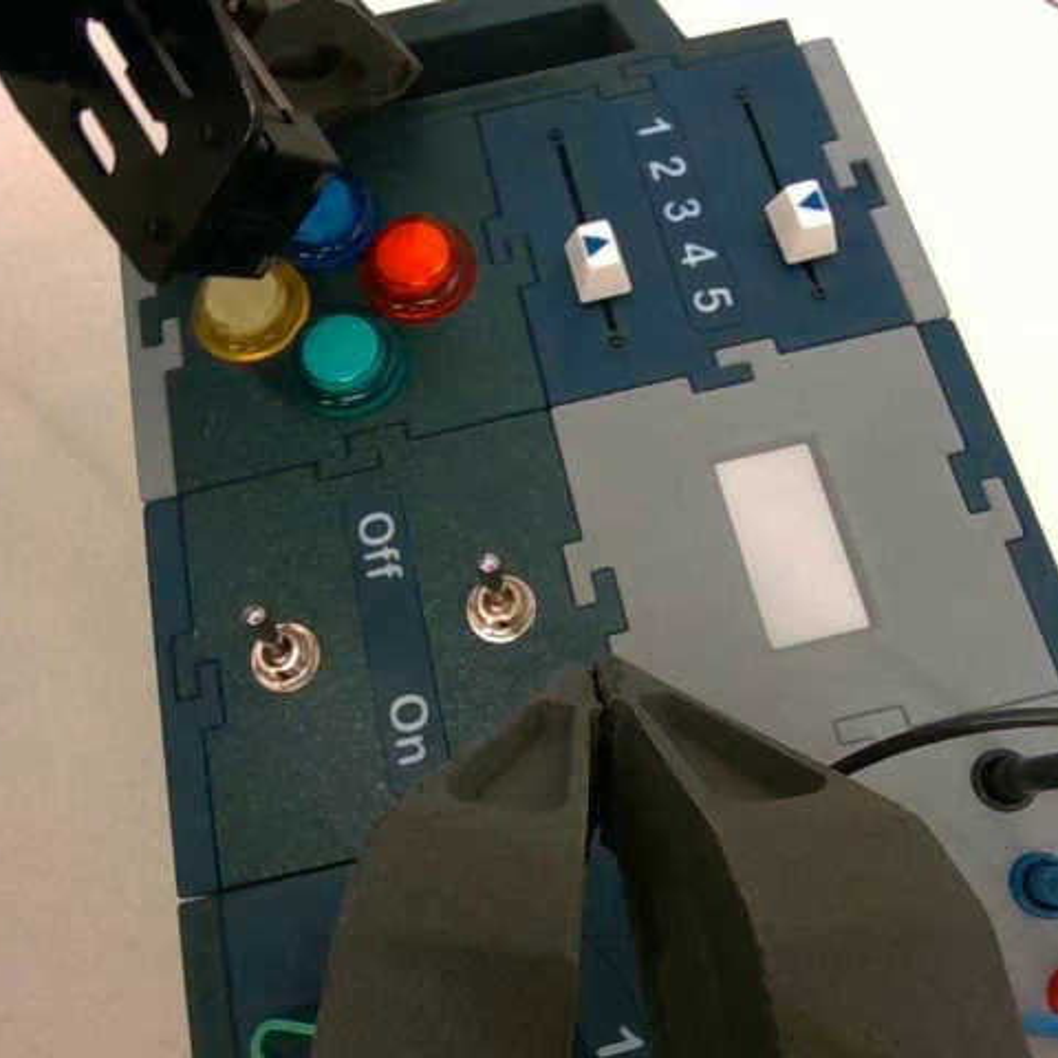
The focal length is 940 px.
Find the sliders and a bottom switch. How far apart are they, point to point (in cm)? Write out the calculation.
Sliders: at (596, 258), depth: about 24.3 cm
Bottom switch: at (278, 653), depth: about 23.0 cm
Difference in the image plane: about 12.8 cm
Depth difference = 24.3 - 23.0 = 1.3 cm
Distance = sqrt(difference in the image plane^2 + depth difference^2) = sqrt(12.8^2 + 1.3^2) = 12.9 cm
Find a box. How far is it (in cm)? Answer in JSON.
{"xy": [276, 796], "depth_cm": 22.0}
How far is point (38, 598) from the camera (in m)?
0.333
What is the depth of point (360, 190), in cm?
27.0
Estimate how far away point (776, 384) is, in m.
0.246
